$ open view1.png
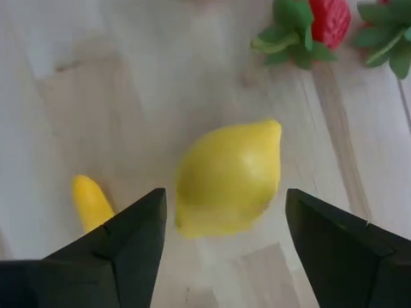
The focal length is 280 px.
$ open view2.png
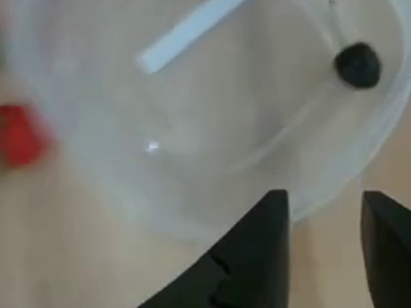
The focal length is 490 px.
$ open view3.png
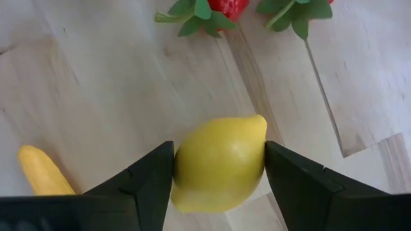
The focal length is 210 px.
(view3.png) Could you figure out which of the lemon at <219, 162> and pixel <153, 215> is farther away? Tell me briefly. The lemon at <219, 162>.
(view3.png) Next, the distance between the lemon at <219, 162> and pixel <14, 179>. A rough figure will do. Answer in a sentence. The distance is about 12 cm.
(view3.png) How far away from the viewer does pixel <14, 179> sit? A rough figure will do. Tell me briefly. About 12 cm from the camera.
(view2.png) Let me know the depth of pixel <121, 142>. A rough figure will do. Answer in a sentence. It's 27 cm away.
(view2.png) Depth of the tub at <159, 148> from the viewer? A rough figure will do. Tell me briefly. About 26 cm.
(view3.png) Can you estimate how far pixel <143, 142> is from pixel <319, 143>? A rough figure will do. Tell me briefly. Roughly 11 cm in a straight line.
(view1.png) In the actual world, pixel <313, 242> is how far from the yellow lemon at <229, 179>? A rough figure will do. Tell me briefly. Best guess: 4 cm.
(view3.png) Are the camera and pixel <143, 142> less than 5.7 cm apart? nope
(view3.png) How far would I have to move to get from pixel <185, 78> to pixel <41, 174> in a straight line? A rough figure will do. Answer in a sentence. It comes to 10 cm.
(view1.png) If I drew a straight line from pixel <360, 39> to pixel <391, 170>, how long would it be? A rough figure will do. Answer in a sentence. I get 7 cm.
